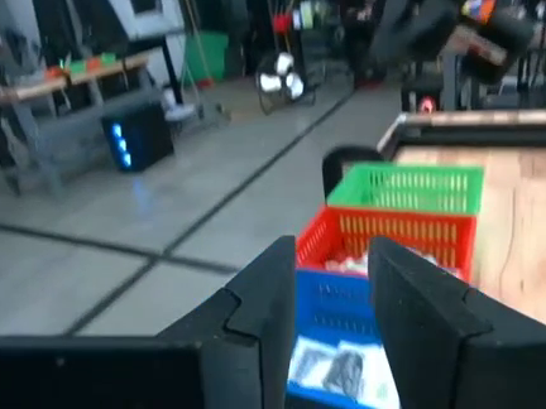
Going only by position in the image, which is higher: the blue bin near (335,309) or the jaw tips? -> the jaw tips
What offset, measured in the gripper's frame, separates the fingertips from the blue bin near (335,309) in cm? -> 2.2 right, 16.1 down and 19.3 forward
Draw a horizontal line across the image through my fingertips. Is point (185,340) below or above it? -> below
